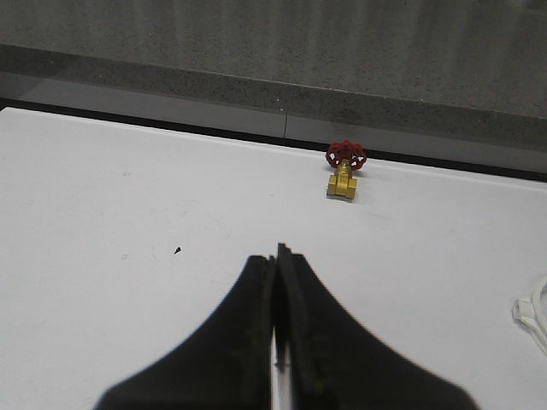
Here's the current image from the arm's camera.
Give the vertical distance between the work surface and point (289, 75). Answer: Relative to the work surface, the height of point (289, 75) is 3.8 inches.
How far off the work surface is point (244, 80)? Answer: Relative to the work surface, the height of point (244, 80) is 3.7 inches.
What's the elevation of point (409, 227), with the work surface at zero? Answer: Point (409, 227) is 0.0 inches above the work surface.
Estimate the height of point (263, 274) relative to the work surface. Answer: Relative to the work surface, the height of point (263, 274) is 9.3 inches.
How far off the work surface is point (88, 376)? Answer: Measured up from the work surface, point (88, 376) is at 0.0 inches.
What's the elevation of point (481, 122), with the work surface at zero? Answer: Measured up from the work surface, point (481, 122) is at 3.0 inches.
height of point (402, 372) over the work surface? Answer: Point (402, 372) is 10.3 inches above the work surface.
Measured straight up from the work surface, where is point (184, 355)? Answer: Relative to the work surface, the height of point (184, 355) is 10.1 inches.
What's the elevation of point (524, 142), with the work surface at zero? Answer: Point (524, 142) is 2.2 inches above the work surface.
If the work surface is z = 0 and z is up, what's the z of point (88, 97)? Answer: Point (88, 97) is 1.4 inches above the work surface.
